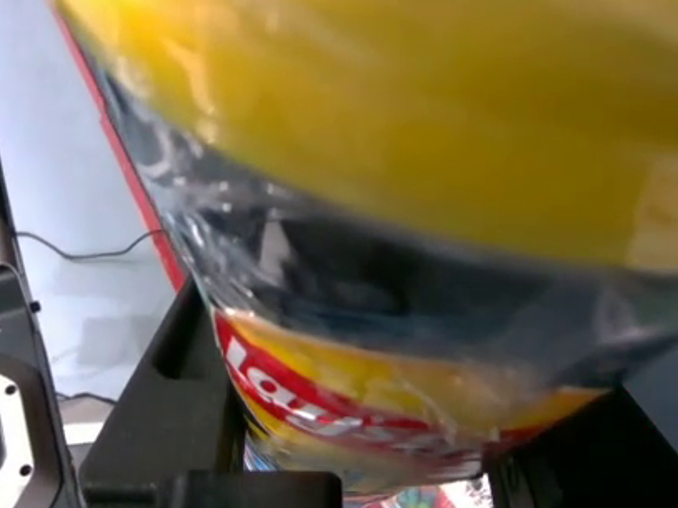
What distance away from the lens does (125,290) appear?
121.3 cm

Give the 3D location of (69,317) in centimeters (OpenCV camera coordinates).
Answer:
(-59.6, 14.1, 118.6)

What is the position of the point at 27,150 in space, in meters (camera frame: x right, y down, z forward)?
(-0.811, -0.269, 1.379)

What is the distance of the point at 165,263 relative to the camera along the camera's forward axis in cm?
122.2

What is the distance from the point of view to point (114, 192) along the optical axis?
1.326 metres

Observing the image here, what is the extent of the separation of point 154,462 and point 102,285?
1.259 m

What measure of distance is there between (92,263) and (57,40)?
77.6 cm

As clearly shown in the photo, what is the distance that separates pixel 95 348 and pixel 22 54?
957 mm

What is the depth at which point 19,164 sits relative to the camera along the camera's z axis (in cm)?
136.3

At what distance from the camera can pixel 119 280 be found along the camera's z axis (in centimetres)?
122.3

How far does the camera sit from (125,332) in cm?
117.4

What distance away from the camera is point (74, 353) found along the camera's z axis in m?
1.151

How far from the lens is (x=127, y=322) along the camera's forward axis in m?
1.183

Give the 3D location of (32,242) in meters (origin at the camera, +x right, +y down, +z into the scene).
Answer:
(-0.730, -0.027, 1.268)

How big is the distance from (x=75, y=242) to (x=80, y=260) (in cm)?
5.4

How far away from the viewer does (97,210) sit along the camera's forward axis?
51.27 inches
